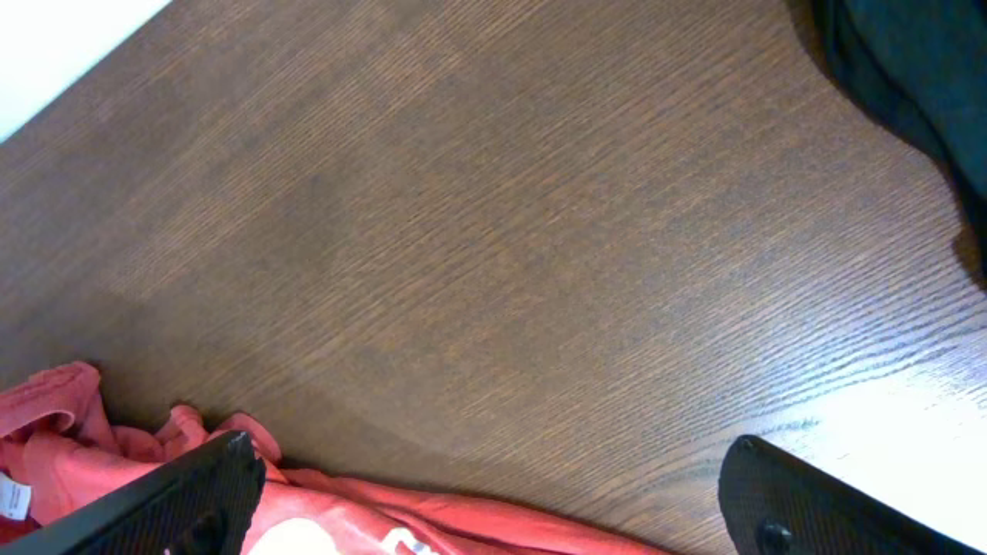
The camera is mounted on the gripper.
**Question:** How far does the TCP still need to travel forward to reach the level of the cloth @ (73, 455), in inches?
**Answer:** Around 5.6in to go.

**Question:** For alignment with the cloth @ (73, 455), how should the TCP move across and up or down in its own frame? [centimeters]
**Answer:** Aligning the claw with the cloth @ (73, 455) in the gripper's own frame takes 24.1cm to the left and 14.2cm down.

